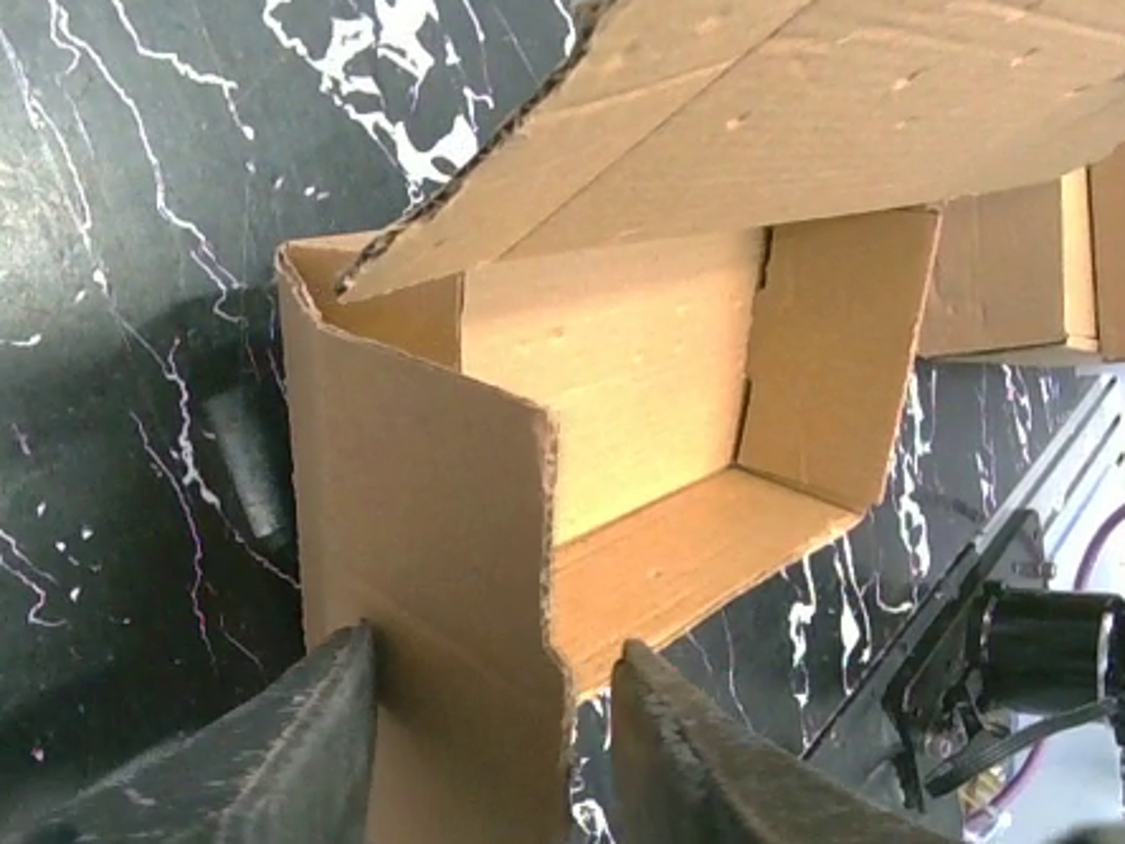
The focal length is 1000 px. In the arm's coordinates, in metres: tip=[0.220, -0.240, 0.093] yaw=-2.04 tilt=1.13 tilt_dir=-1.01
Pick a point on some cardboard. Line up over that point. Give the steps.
Cardboard: pixel (515, 543)
Spot straight below the gripper: (212, 627)
Error right in the picture ≈ -0.021 m (as if seen from straight overhead; perspective puts the point's pixel right of the landing spot)
Error up in the picture ≈ 0.016 m
Picture right, in the arm's axes = (cos(yaw), sin(yaw)) = (cos(-2.04), sin(-2.04)) = (-0.452, -0.892)
Picture up, in the arm's axes = (-sin(yaw), cos(yaw)) = (0.892, -0.452)
Move = error right × picture right + error up × picture up = -0.021 × (-0.452, -0.892) + 0.016 × (0.892, -0.452) = (0.024, 0.012) m
New position = tip + move = (0.220, -0.240) + (0.024, 0.012) = (0.244, -0.228) m
Length of the move = √(0.024² + 0.012²) = 0.027 m
Lined up to begin with (within 0.02 m)? 0.027 ≥ 0.02, so no
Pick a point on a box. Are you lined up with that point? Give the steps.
Box: pixel (596, 391)
Spot straight below the gripper: (212, 627)
Error right in the picture ≈ 0.097 m
Error up in the picture ≈ 0.057 m
Picture right, in the arm's axes = (cos(yaw), sin(yaw)) = (cos(-2.04), sin(-2.04)) = (-0.452, -0.892)
Picture up, in the arm's axes = (-sin(yaw), cos(yaw)) = (0.892, -0.452)
Move = error right × picture right + error up × picture up = 0.097 × (-0.452, -0.892) + 0.057 × (0.892, -0.452) = (0.007, -0.112) m
New position = tip + move = (0.220, -0.240) + (0.007, -0.112) = (0.227, -0.352) m
Length of the move = √(0.007² + (-0.112)²) = 0.112 m
Lined up (within 0.02 m)? 0.112 ≥ 0.02, so no
